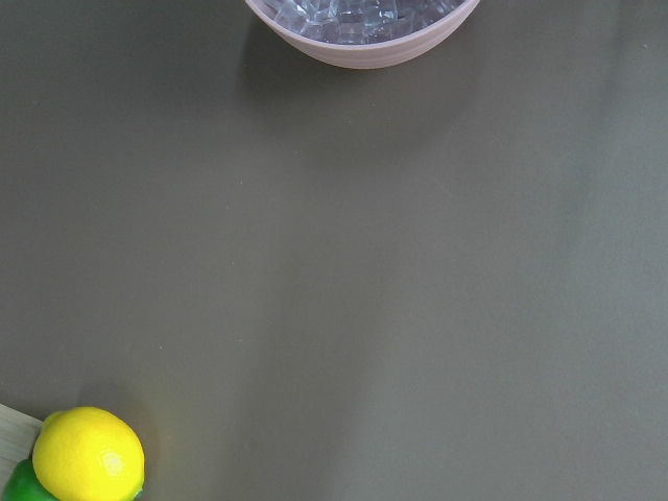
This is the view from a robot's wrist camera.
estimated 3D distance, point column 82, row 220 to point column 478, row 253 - 34.7 centimeters
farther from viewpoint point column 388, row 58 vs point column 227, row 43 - Point column 227, row 43
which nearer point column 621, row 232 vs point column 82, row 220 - Point column 621, row 232
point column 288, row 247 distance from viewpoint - 40.3 centimeters
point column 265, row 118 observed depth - 41.9 centimeters
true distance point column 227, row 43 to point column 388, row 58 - 17.2 centimeters
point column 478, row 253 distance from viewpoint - 37.8 centimeters
